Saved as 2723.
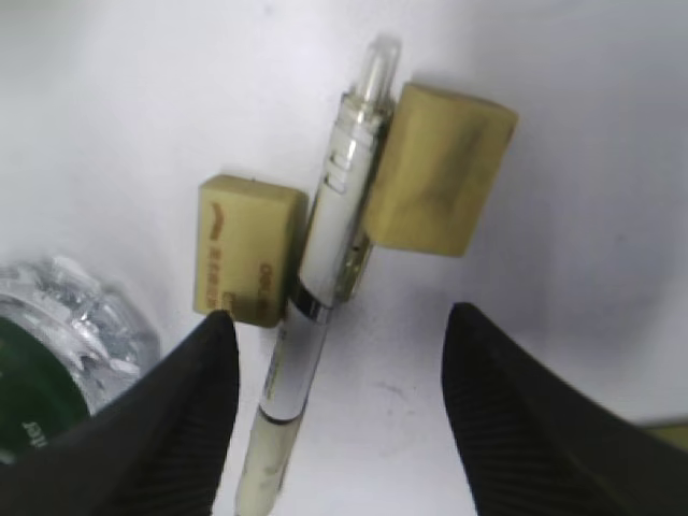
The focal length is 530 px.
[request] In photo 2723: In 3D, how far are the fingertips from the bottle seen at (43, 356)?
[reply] Around 64mm, I'd say.
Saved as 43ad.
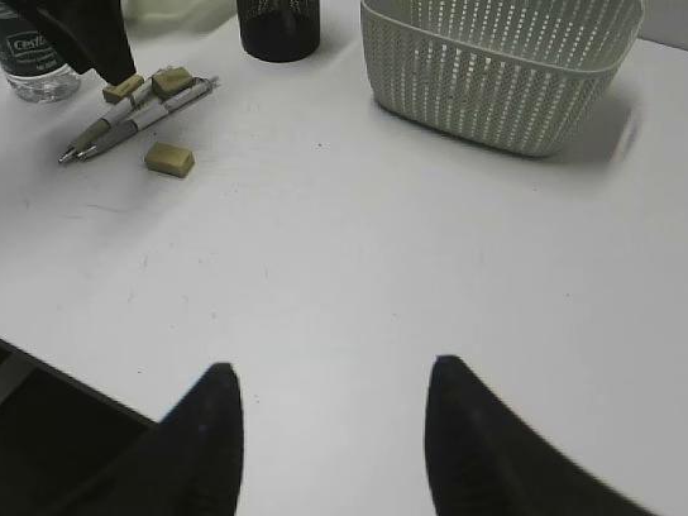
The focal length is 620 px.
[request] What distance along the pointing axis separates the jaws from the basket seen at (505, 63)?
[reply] Still 367mm.
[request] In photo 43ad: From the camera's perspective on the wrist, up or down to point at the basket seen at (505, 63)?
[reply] Move the hand up.
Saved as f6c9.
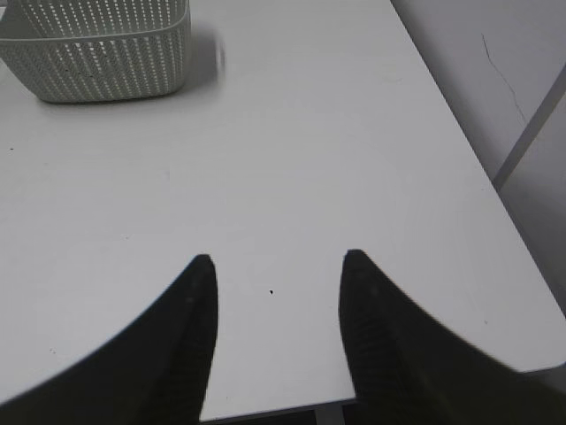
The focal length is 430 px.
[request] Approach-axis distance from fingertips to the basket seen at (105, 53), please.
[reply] Estimated 377mm.
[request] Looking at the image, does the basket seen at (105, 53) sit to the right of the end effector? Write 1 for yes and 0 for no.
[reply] 0
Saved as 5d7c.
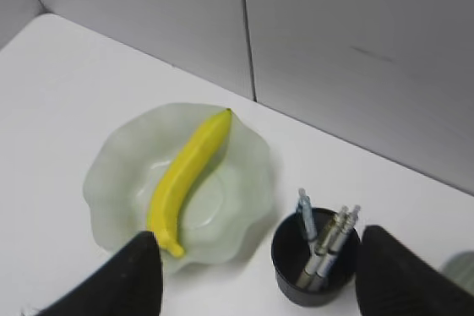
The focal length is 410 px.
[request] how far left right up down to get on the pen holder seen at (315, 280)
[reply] 61mm to the right and 200mm down.
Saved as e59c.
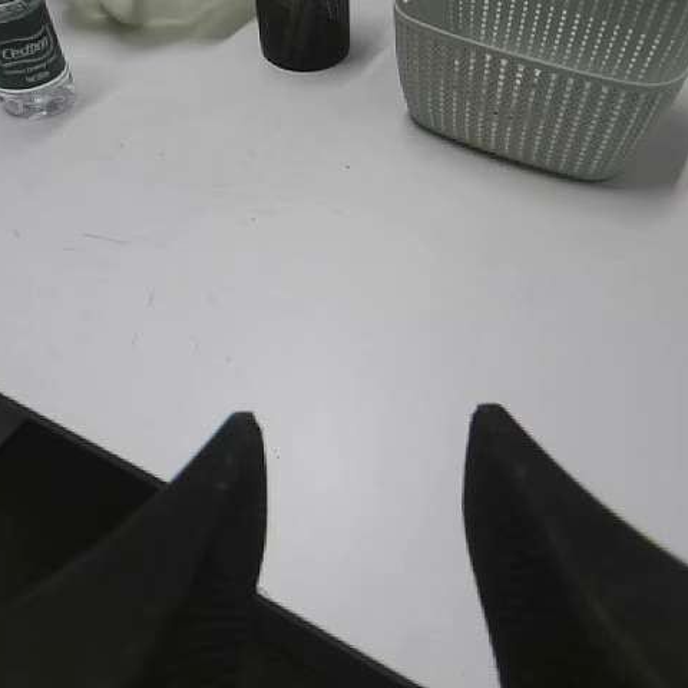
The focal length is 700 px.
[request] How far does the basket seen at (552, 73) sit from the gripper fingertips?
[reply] The fingertips are 398mm from the basket seen at (552, 73).
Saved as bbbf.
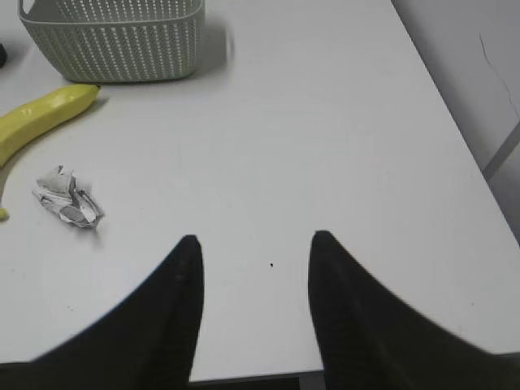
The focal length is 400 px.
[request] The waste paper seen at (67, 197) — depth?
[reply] The waste paper seen at (67, 197) sits about 399mm away.
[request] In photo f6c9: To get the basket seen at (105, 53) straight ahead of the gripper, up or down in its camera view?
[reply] Shift up.
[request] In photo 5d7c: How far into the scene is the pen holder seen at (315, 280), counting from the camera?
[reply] Its depth is about 425mm.
